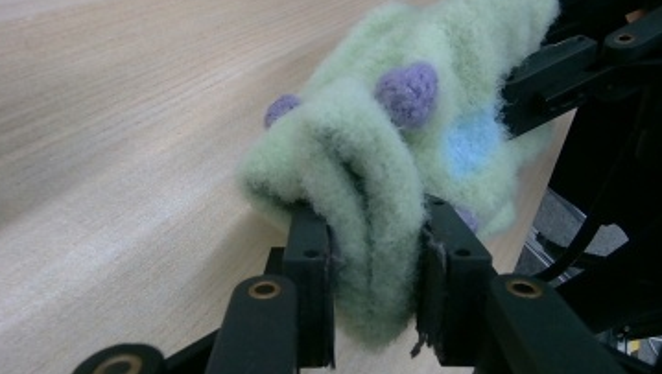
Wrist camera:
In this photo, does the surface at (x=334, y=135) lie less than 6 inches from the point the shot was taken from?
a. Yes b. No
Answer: a
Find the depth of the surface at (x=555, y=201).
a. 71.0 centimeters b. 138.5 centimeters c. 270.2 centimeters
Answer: b
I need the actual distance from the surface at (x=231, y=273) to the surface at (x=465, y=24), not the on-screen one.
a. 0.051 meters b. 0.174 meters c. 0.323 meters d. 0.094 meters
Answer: d
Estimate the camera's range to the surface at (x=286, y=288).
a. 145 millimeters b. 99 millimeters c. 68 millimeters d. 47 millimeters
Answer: c
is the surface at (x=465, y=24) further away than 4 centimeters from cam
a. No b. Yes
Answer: b
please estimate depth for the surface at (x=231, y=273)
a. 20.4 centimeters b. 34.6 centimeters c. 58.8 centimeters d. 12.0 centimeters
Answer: d
